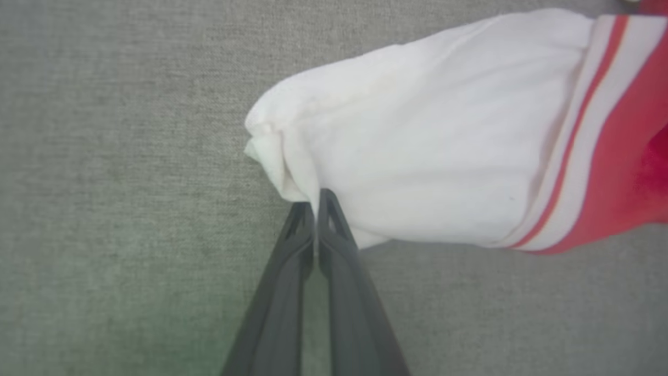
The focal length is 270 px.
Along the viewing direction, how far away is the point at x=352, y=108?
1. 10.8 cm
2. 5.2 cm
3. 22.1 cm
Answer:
1
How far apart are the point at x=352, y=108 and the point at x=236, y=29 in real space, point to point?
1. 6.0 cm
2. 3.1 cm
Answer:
1
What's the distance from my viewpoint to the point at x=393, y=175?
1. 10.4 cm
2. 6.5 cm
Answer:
1
